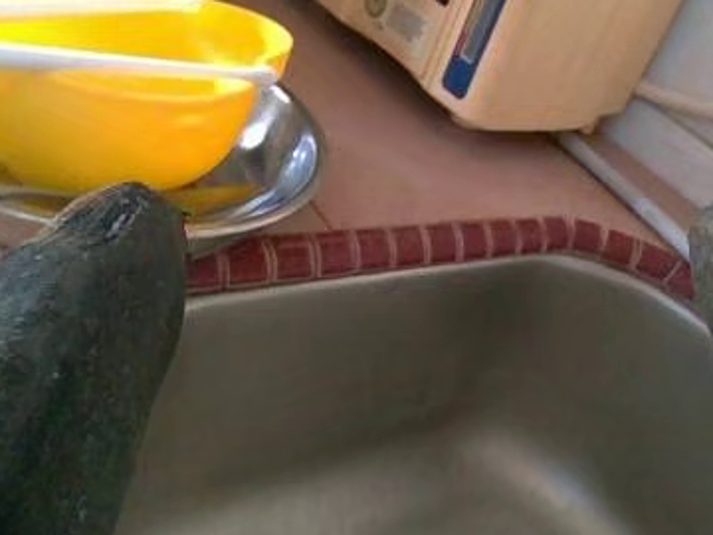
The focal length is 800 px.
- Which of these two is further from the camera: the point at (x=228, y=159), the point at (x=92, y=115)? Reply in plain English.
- The point at (x=228, y=159) is more distant.
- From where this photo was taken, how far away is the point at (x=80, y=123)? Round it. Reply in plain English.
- Around 24 centimeters.
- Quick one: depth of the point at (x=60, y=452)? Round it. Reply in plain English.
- Roughly 7 centimeters from the viewpoint.
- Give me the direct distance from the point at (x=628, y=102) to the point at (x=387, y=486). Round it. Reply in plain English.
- They're about 28 centimeters apart.
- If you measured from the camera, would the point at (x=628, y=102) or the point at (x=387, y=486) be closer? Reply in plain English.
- The point at (x=387, y=486) is nearer the lens.
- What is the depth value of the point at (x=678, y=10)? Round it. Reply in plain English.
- 46 centimeters, roughly.
